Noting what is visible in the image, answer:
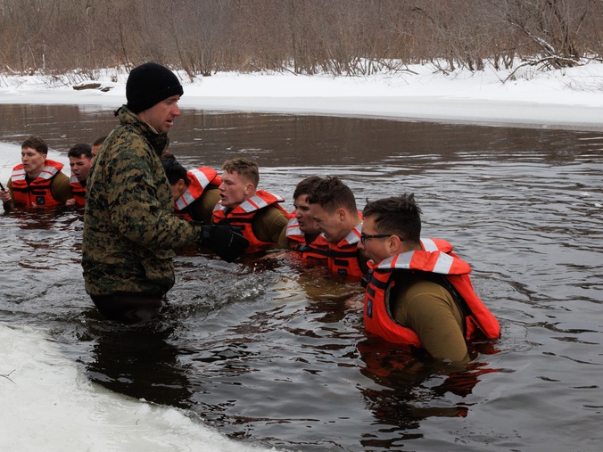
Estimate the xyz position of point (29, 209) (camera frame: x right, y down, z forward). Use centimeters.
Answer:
(-315, -20, 882)

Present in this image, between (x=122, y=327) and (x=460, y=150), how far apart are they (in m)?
8.33

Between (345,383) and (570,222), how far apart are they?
162 inches

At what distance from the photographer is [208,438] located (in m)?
3.46

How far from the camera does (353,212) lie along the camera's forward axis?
573 centimetres

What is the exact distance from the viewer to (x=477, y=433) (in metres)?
3.56

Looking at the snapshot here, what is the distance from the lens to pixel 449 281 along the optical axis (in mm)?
4211

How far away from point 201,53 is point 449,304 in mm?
27966

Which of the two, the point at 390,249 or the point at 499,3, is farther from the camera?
the point at 499,3

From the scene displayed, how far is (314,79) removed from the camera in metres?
26.6

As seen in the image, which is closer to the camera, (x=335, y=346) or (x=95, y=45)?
(x=335, y=346)

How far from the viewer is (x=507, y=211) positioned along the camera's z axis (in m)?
7.95

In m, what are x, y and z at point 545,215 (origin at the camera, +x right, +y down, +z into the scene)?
(2.37, -0.10, 7.73)

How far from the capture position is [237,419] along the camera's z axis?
367 cm

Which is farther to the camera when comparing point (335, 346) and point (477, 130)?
point (477, 130)

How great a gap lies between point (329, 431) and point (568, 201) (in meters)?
5.52

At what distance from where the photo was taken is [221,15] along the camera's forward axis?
30910mm

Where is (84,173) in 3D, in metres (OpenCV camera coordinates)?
(-2.31, -0.56, 8.12)

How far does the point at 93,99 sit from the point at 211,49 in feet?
17.8

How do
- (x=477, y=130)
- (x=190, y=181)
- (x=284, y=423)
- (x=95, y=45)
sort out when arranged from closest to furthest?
(x=284, y=423) → (x=190, y=181) → (x=477, y=130) → (x=95, y=45)

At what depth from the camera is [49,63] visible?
36.7m

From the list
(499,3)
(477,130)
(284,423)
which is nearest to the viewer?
(284,423)

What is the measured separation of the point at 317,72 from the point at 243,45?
3.57 meters
